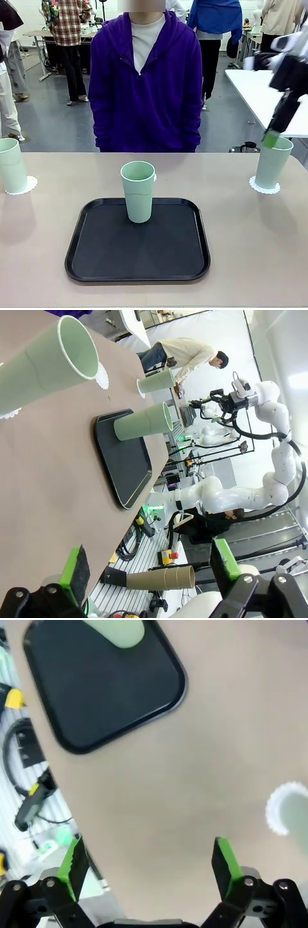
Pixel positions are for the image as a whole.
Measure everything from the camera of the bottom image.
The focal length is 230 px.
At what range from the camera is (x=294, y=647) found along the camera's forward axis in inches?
12.86

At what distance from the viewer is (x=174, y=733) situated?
1.273ft

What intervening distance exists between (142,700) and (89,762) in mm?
148

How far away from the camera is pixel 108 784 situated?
419mm

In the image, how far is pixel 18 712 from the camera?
586 mm

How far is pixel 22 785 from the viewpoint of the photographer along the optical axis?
2.040ft

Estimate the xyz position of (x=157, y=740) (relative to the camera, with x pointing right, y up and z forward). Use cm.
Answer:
(0.6, 5.7, 39.4)

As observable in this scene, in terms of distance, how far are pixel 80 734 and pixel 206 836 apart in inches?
11.66

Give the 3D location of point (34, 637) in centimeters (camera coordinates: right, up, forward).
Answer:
(-25.4, 29.9, 39.7)

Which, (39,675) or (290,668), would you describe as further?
(39,675)

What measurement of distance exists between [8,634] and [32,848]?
0.608m

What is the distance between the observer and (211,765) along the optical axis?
38.6 centimetres

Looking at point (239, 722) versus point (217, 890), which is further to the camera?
point (217, 890)

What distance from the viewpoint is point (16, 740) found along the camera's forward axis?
1.949ft

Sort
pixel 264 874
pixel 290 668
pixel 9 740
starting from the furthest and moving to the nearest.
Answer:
pixel 9 740 > pixel 264 874 > pixel 290 668

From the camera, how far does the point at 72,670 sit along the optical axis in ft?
1.301

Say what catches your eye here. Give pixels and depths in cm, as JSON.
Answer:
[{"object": "tray", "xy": [106, 691], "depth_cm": 39.2}]

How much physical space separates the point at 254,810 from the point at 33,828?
0.597 metres
